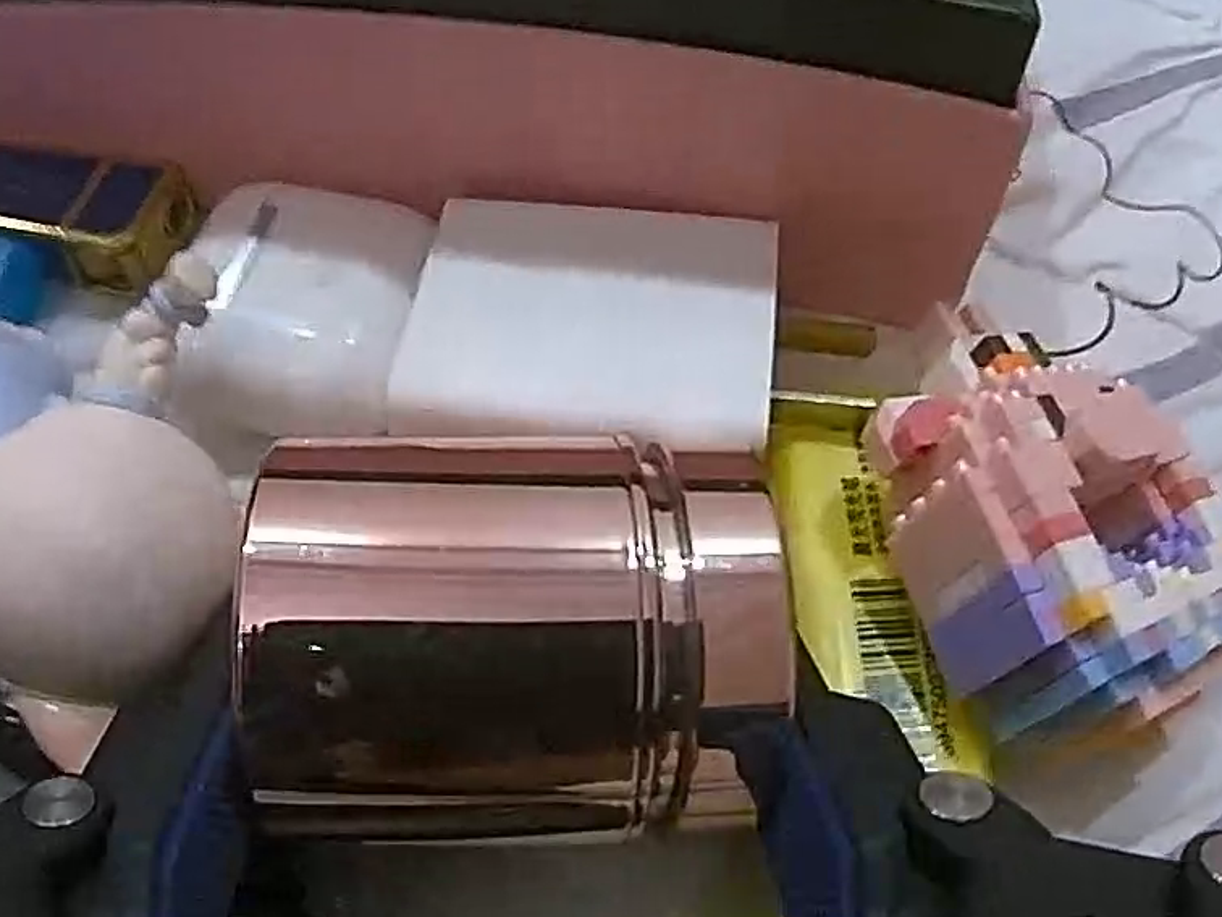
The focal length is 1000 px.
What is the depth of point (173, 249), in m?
0.169
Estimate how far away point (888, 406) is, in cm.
11.8
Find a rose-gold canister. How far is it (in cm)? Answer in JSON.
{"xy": [513, 636], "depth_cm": 8.7}
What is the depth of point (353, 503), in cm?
9.5
